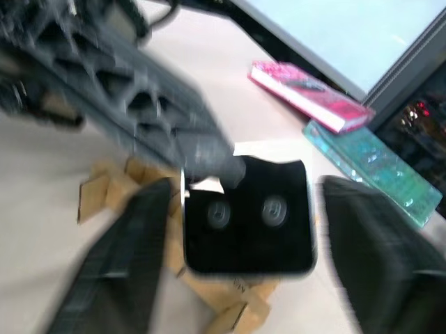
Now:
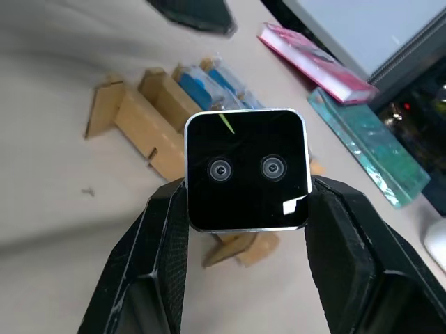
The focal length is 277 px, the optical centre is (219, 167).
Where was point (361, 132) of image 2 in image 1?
[361, 160]
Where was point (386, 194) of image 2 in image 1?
hidden
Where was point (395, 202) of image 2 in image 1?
hidden
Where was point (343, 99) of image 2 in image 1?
[337, 130]
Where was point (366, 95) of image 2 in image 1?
[362, 120]
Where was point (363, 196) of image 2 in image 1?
on the gripper
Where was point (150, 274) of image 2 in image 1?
on the gripper
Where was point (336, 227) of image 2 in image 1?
on the gripper
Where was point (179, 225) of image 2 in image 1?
on the gripper
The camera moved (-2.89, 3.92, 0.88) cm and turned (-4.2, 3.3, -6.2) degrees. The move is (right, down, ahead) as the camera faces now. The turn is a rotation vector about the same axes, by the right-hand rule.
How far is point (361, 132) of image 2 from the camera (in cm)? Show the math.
Same point in image 1: (361, 160)
Lens distortion: small
Corrected for the turn = (361, 160) rotated by (4.2, -3.3, 6.2) degrees = (343, 154)
Disparity in y = 154 - 132 = 22 px
Pixels from centre = 154 - 167 = -13 px
Depth = (focal length · move down - pixels from centre · move ahead) / disparity = (277 · 3.92 - (-13) · 0.88) / 22 = (1085.84 - (-11.44)) / 22 = 1097.28 / 22 = 49.9 cm
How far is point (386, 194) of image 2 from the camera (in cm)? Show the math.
Same point in image 1: hidden, so can't triangulate
Estimated depth ≈ 46.3 cm
